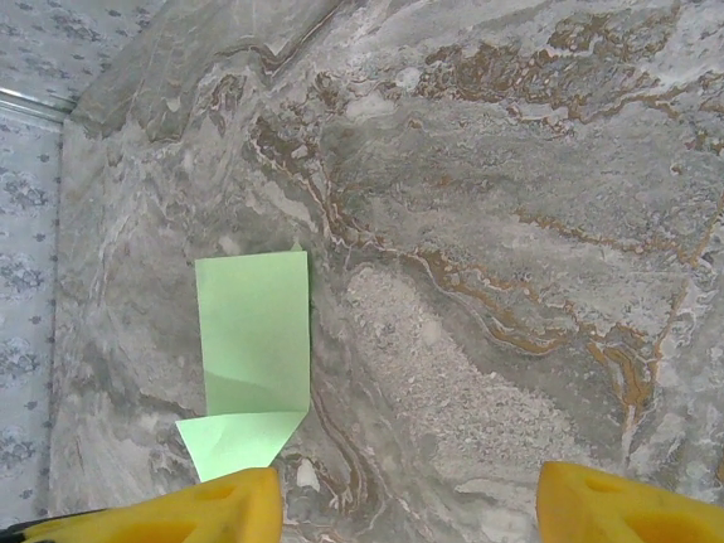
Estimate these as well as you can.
> Compared with the jaws, is the paper located at <256, 347> on the left or the right?
Left.
> How far ahead of the fingertips, along the gripper's axis, is the paper located at <256, 347>? No need to be exact.
Roughly 0.21 m.
